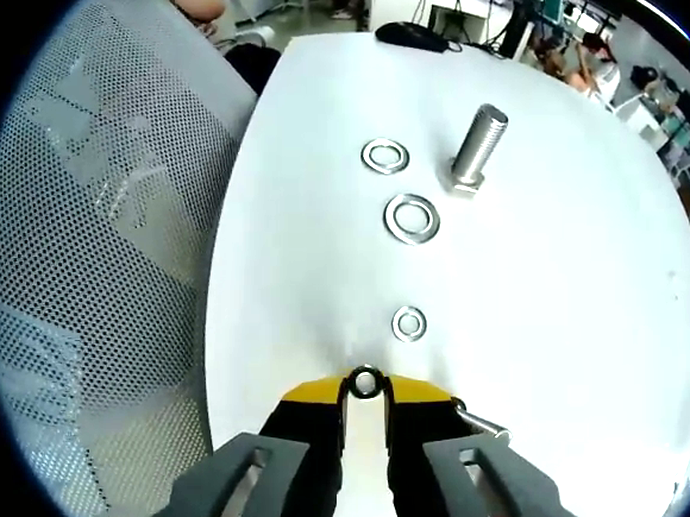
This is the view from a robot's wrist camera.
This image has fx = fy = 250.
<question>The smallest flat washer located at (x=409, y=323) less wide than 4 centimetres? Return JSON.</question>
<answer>{"value": true}</answer>
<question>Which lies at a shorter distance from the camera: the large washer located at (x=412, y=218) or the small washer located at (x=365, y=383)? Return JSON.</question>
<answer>{"value": "small washer"}</answer>
